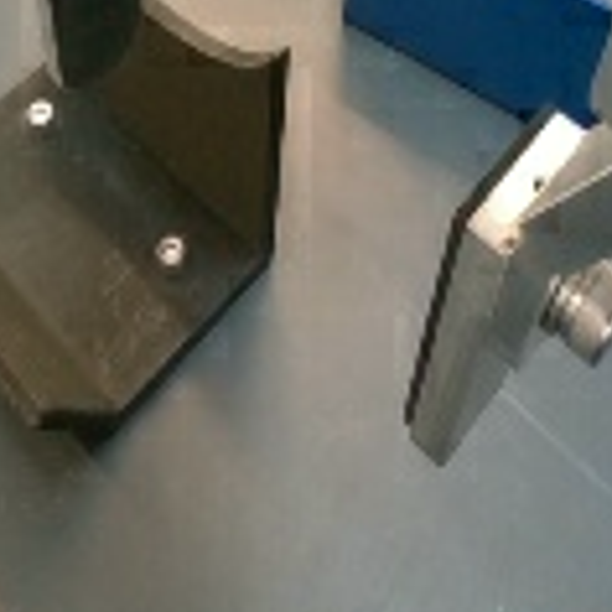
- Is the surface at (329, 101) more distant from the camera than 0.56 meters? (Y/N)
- N.
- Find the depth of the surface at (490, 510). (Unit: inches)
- Its depth is about 10.5 inches.
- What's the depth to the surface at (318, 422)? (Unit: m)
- The depth is 0.276 meters.
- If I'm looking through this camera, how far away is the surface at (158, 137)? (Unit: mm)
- 307 millimeters, roughly.
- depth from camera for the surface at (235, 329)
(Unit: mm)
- Roughly 290 millimeters.
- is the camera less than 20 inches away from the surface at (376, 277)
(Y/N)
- Y.
